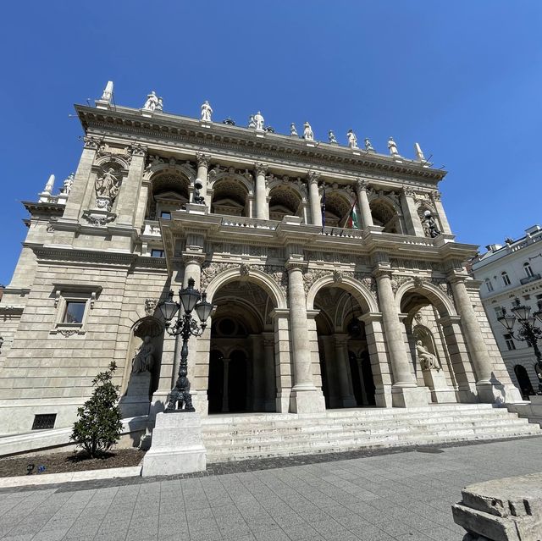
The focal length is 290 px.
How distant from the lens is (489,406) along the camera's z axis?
44.2ft

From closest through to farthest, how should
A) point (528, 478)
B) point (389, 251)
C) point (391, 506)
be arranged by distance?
point (528, 478), point (391, 506), point (389, 251)

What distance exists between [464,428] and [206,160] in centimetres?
2335

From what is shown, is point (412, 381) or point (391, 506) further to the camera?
point (412, 381)

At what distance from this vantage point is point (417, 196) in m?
27.6

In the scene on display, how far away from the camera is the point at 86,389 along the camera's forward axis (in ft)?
48.8

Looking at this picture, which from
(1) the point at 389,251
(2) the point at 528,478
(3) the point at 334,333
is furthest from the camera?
(3) the point at 334,333

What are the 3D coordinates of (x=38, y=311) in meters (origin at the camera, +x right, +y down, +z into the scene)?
(-12.62, 2.25, 15.73)

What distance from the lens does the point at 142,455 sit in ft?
31.7

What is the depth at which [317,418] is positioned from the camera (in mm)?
11336

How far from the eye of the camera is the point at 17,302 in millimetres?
23719

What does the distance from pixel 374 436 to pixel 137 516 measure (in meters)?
8.02

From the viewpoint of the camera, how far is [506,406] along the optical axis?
13.8m

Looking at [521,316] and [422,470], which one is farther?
[521,316]

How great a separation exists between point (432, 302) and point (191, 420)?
600 inches

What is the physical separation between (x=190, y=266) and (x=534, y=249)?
4289 centimetres

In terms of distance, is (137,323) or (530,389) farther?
(530,389)

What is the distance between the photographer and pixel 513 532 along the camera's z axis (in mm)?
2234

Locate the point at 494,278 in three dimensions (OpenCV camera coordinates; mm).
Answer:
(31271, 1182, 40469)

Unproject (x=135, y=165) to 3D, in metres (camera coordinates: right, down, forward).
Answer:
(-10.13, -7.88, 21.75)

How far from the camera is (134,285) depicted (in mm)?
18484

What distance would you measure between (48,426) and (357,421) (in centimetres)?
1437

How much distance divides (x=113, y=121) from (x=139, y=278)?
13.3 meters
